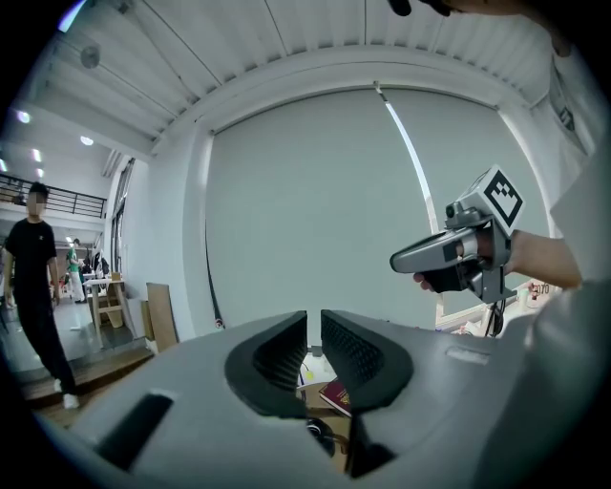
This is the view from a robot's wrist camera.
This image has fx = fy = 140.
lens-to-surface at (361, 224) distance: 86.0cm.
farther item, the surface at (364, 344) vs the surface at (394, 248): The surface at (394, 248).
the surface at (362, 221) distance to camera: 85.9cm.
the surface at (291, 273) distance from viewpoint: 96.2cm.
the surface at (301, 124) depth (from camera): 97.7cm.
